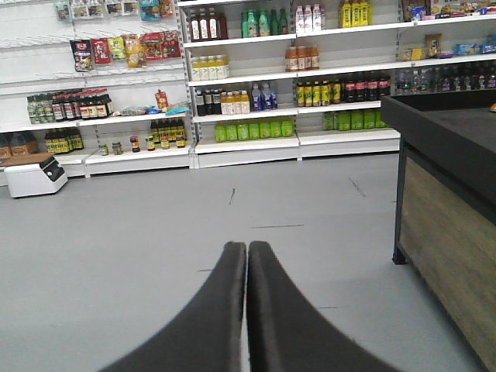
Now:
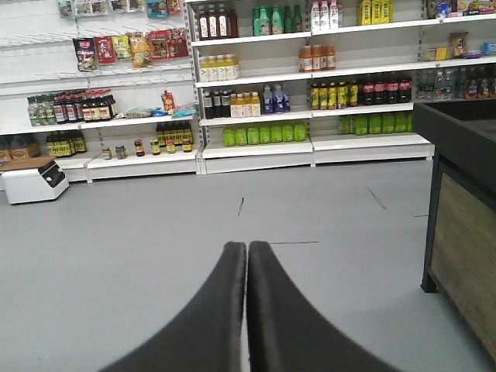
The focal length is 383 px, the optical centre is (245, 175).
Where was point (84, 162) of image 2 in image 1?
[82, 158]
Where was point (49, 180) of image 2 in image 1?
[49, 174]
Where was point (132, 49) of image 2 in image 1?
[127, 51]
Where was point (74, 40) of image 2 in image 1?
[71, 42]
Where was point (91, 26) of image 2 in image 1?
[88, 29]
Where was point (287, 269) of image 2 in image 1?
[274, 248]
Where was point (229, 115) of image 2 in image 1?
[220, 113]
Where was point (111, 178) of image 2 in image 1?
[108, 173]
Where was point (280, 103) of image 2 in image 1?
[268, 101]
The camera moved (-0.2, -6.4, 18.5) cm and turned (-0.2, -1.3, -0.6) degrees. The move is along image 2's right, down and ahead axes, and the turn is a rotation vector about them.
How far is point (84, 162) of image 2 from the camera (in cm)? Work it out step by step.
Match in image 1: (82, 158)
Lens distortion: small
Without the rotation = (82, 158) rotated by (0.2, 1.3, 0.6) degrees = (92, 155)
Shift in x = 92 − 84 = 8 px, too small to triangulate
Depth ≈ 318.2 cm
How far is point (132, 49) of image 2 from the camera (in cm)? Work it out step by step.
Match in image 1: (127, 51)
Lens distortion: small
Without the rotation = (127, 51) rotated by (0.2, 1.3, 0.6) degrees = (138, 49)
Shift in x = 138 − 132 = 6 px, too small to triangulate
Depth ≈ 314.2 cm
